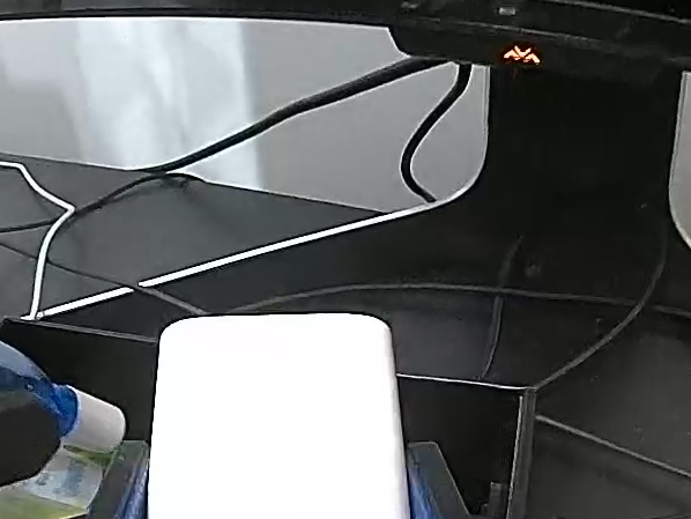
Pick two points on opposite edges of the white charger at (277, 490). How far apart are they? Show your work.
True span ≈ 4.0 cm
Opposite edges: (148, 490), (407, 490)
Span in the image = 407 − 148 = 259 px
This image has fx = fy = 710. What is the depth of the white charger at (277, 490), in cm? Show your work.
Depth = focal length × true span ÷ span in the image = 710 × 4.0 ÷ 259 = 11.0 cm
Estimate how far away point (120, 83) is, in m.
0.658
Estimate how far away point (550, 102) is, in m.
0.291
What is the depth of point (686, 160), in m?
0.369
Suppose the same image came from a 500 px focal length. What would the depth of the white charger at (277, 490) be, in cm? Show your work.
Depth = focal length × true span ÷ span in the image = 500 × 4.0 ÷ 259 = 7.7 cm
